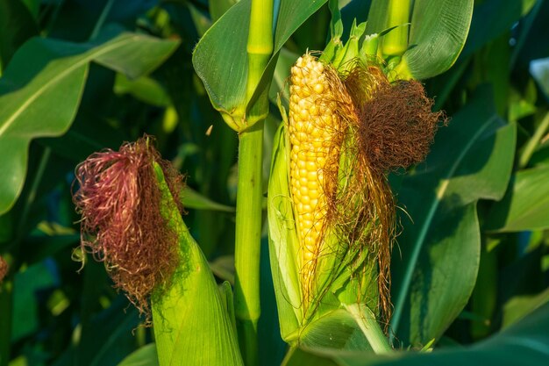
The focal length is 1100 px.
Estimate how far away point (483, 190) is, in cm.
118.2
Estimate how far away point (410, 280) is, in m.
1.153
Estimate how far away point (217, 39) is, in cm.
85.7
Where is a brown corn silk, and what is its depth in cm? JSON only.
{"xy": [351, 164], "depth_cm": 82.7}
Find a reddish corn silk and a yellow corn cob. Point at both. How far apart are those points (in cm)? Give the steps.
Reddish corn silk: at (129, 218), depth ~ 80.4 cm
Yellow corn cob: at (310, 155), depth ~ 82.6 cm
Gap across the image ~ 14.0 cm
Depth gap = 82.6 - 80.4 = 2.2 cm
Straight-line distance = sqrt(gap across the image**2 + depth gap**2) = sqrt(14.0**2 + 2.2**2) = 14.2 cm
